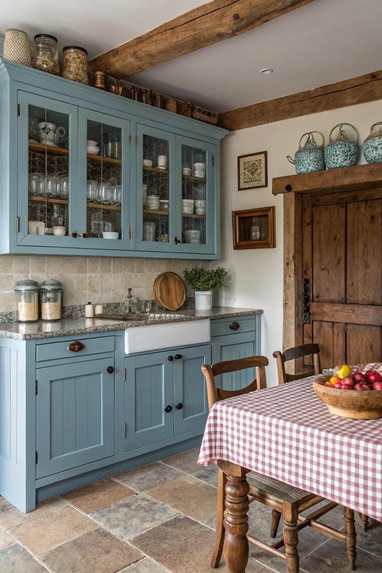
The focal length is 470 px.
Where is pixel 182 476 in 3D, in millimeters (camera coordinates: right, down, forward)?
(-50, 1187, 2914)

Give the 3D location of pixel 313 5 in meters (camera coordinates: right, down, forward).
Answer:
(0.66, -1.50, 2.50)

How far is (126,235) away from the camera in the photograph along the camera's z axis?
3279 mm

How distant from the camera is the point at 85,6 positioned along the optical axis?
8.41ft

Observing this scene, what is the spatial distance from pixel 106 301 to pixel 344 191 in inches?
78.7

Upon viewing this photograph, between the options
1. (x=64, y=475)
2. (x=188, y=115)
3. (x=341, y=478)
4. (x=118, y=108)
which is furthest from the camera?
(x=188, y=115)

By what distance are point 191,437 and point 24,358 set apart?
4.84 feet

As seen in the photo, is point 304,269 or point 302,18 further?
point 304,269

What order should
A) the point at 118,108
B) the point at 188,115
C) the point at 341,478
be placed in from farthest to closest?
1. the point at 188,115
2. the point at 118,108
3. the point at 341,478

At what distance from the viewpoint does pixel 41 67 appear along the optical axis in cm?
281

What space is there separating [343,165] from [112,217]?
5.61ft

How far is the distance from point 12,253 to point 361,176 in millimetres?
2384

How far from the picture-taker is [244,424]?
1605mm

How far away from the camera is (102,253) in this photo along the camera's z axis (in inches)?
124

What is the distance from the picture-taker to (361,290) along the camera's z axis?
353 cm

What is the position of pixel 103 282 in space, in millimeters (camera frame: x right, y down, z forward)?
(-664, -32, 3531)

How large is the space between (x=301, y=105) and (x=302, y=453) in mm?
3056

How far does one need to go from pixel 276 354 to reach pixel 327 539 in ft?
2.95

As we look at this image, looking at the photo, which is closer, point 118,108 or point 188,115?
point 118,108

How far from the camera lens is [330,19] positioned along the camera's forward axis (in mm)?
2643

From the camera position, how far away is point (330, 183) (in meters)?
3.44

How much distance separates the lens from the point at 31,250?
9.10 ft

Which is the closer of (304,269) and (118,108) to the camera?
(118,108)
